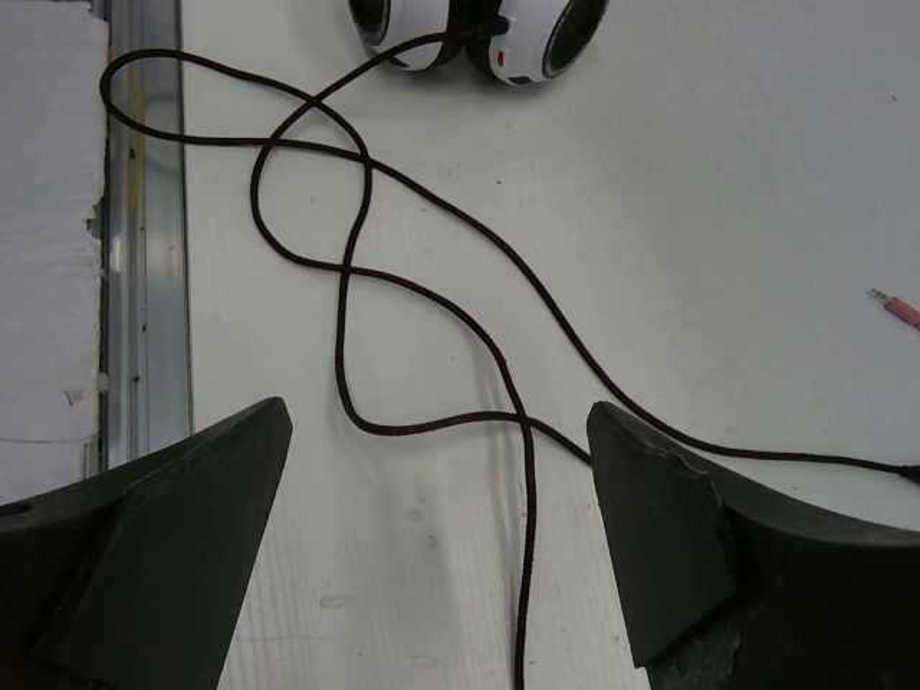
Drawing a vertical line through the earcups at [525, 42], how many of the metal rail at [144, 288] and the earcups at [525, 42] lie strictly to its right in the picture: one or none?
none
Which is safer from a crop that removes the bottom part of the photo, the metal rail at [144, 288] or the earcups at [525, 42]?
the earcups
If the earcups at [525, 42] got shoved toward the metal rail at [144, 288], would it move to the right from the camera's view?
no
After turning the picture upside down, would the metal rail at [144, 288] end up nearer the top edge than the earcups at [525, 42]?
yes
